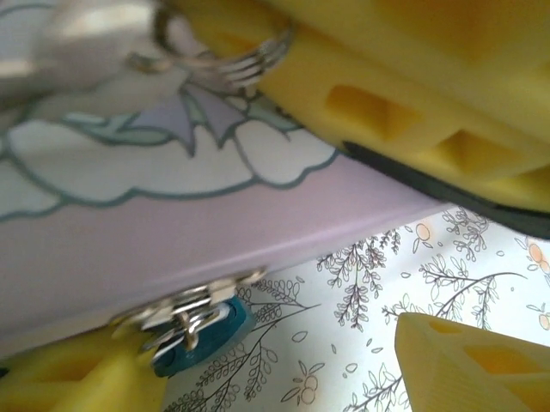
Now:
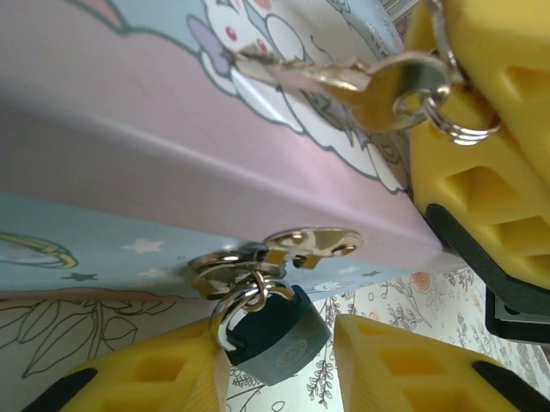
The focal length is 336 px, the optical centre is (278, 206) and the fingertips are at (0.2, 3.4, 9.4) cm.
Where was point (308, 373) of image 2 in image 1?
[334, 300]
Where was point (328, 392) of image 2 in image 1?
[363, 315]
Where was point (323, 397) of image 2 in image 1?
[357, 321]
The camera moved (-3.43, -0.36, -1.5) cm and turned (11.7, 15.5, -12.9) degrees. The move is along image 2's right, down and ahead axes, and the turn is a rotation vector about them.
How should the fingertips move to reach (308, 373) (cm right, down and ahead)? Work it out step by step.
Match in image 1: (334, 300)
Lens distortion: small
Without the rotation = (334, 300) rotated by (-11.7, -15.5, 12.9) degrees = (211, 380)
Shift in x = 211 - 308 = -97 px
Pixels from centre = 211 - 278 = -67 px
Depth = (focal length * move right - pixels from centre * move ahead) / shift = (336 * (-3.43) - (-67) * (-1.5)) / (-97) = (-1152.48 - 100.5) / (-97) = -1252.98 / (-97) = 12.9 cm
Right of the camera = (x - centre x) * depth / focal length = (308 - 278) * 12.9 / 336 = 1.2 cm
Down from the camera = (y - centre y) * depth / focal length = (373 - 206) * 12.9 / 336 = 6.4 cm
From the fingertips = (right, down, depth) - fingertips = (1.2, 6.4, 12.9) - (0.2, 3.4, 9.4) = (1.0, 3.0, 3.5) cm
Between the fingers? no
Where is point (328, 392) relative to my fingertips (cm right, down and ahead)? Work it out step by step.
Match in image 1: (363, 315)
Lens distortion: small
Without the rotation = (363, 315) rotated by (-11.7, -15.5, 12.9) degrees = (238, 401)
Shift in x = 238 - 328 = -90 px
Pixels from centre = 238 - 278 = -40 px
Depth = (focal length * move right - pixels from centre * move ahead) / shift = (336 * (-3.43) - (-40) * (-1.5)) / (-90) = (-1152.48 - 60) / (-90) = -1212.48 / (-90) = 13.5 cm
Right of the camera = (x - centre x) * depth / focal length = (328 - 278) * 13.5 / 336 = 2.0 cm
Down from the camera = (y - centre y) * depth / focal length = (392 - 206) * 13.5 / 336 = 7.5 cm
From the fingertips = (right, down, depth) - fingertips = (2.0, 7.5, 13.5) - (0.2, 3.4, 9.4) = (1.8, 4.1, 4.1) cm
Between the fingers? no
